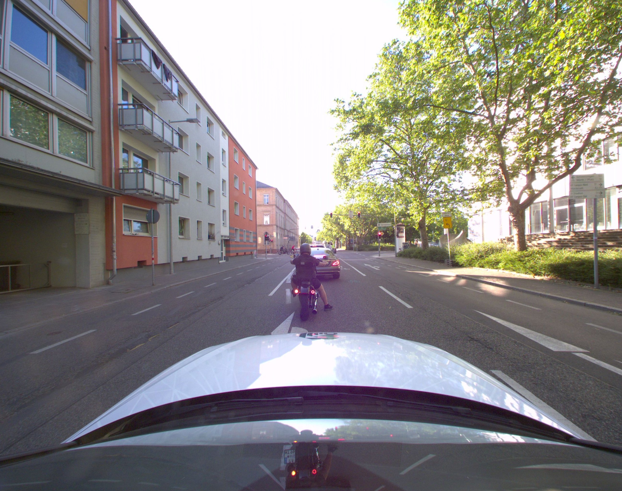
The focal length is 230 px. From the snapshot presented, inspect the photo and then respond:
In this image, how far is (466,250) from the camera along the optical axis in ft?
47.1

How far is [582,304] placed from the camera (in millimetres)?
5976

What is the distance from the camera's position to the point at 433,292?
292 inches

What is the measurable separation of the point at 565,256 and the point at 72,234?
61.8 feet

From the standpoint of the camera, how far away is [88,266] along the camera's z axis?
887cm

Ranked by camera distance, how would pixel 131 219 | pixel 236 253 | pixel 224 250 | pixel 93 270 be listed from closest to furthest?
pixel 93 270 → pixel 131 219 → pixel 224 250 → pixel 236 253

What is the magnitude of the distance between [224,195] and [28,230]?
43.3ft

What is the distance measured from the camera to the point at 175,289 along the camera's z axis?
9066 mm

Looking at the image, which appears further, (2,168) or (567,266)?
(567,266)

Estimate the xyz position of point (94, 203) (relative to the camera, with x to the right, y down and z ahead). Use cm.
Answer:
(-862, -156, 907)

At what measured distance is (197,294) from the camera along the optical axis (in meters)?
7.92

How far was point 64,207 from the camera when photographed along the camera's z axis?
336 inches

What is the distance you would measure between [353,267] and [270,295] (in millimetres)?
9574

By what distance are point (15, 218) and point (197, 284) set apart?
23.7 feet

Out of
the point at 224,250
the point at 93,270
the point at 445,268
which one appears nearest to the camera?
the point at 93,270

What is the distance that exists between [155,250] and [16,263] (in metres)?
4.46

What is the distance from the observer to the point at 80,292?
8.25m

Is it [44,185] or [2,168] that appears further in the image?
[44,185]

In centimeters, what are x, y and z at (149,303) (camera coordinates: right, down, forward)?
(-490, 174, 689)

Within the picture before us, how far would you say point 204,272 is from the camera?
1422 cm

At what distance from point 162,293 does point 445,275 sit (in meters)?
12.3

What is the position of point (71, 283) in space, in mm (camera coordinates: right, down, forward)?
(-9465, 1490, 9045)

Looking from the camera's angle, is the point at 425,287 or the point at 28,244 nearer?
the point at 425,287
